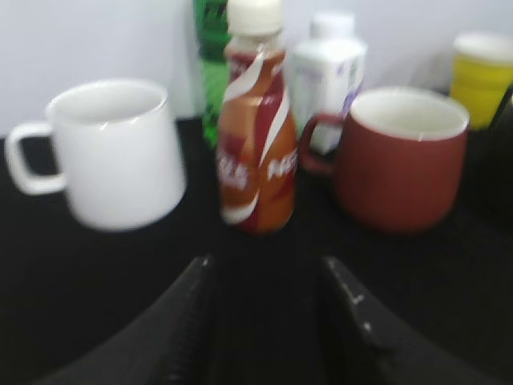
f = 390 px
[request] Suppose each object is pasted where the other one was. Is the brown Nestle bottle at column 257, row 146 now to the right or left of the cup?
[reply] left
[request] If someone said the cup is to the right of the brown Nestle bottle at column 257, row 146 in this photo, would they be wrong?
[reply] yes
